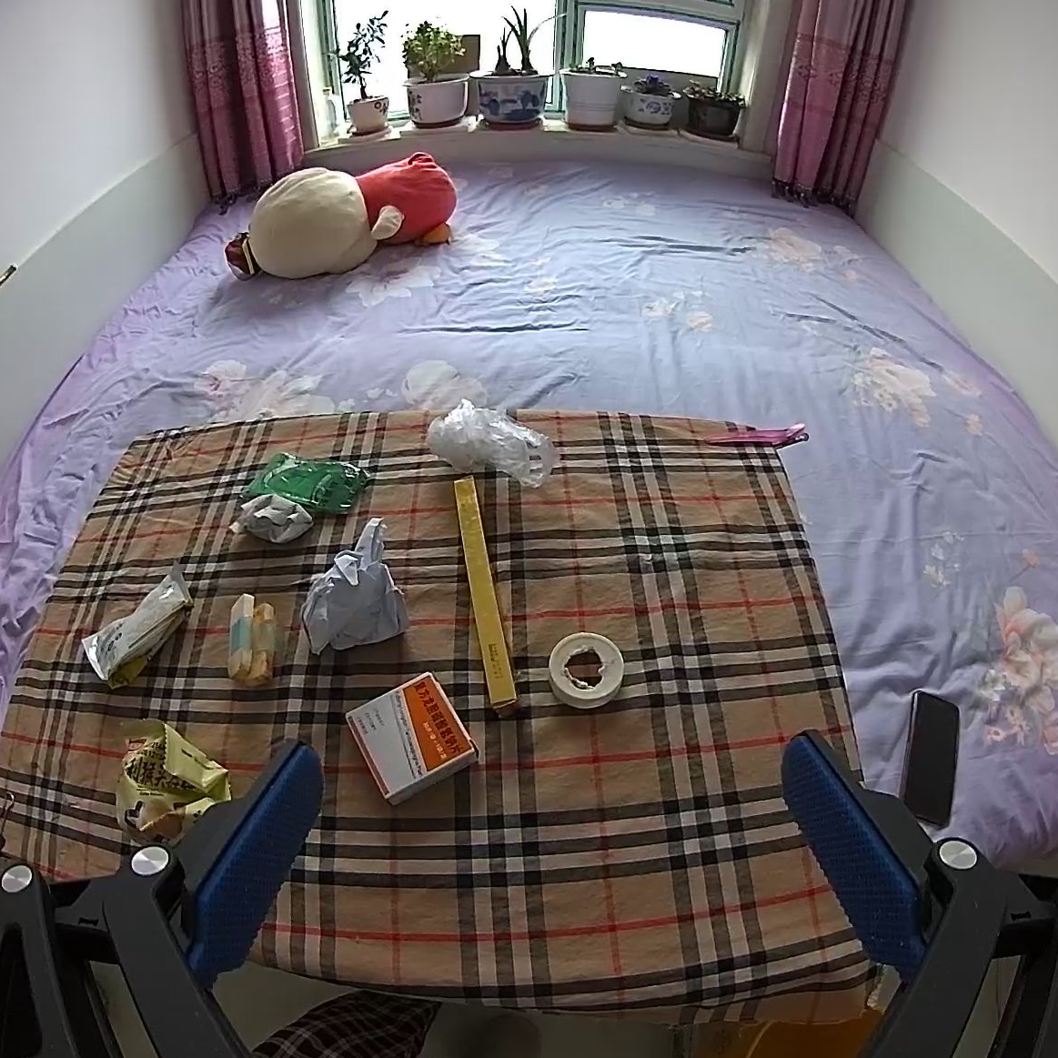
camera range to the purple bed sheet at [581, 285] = 1017 mm
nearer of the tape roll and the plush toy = the tape roll
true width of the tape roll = 39 mm
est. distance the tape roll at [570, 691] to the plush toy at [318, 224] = 1155 mm
